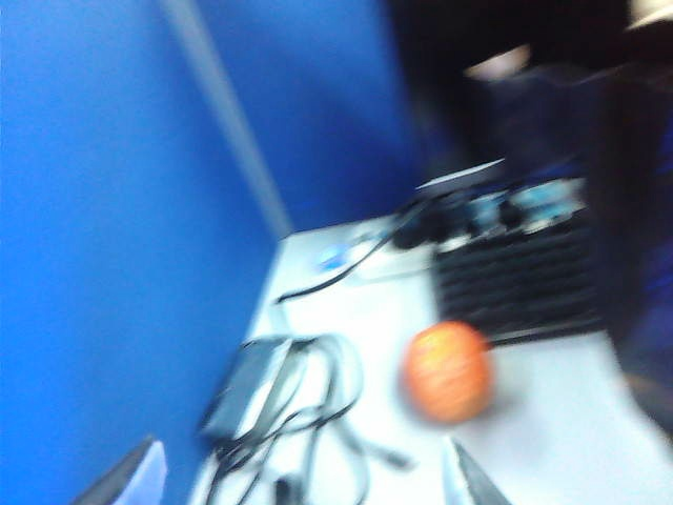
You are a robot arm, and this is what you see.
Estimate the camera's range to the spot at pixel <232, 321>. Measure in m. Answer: I'd say 0.543 m.
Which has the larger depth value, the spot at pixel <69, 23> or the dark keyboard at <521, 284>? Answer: The dark keyboard at <521, 284> is deeper.
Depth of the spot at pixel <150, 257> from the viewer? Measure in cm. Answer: The depth is 42.2 cm.
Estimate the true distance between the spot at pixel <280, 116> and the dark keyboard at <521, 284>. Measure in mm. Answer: Around 382 mm.
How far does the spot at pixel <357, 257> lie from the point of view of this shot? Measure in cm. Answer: The depth is 59.2 cm.
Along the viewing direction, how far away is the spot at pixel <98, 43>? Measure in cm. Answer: I'd say 40.7 cm.
